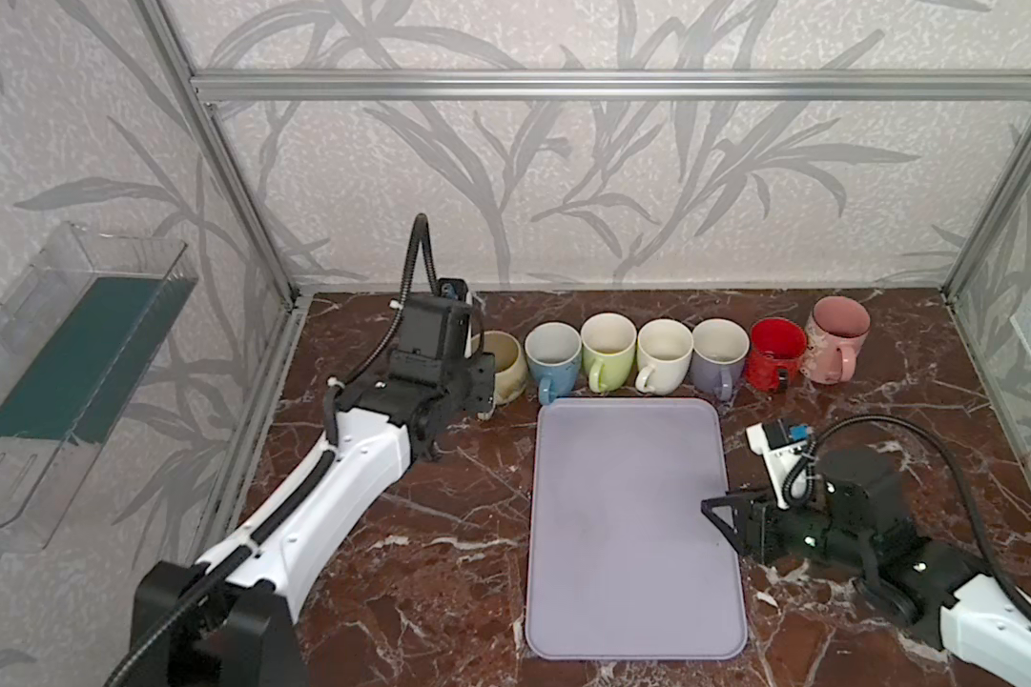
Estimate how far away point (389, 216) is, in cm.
116.7
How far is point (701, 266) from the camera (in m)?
1.253
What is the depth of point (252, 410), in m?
1.134
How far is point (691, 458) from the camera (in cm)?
101.9
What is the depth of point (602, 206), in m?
1.157
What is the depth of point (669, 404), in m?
1.082
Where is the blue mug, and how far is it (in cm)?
(553, 349), 105.5 cm
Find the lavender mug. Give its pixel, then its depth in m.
(720, 345), 1.079 m
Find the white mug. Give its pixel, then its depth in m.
(664, 346), 1.076 m
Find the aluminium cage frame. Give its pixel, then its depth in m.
(210, 87), 0.959 m
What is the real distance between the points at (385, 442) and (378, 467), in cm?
2.1
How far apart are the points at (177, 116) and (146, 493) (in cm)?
51.1
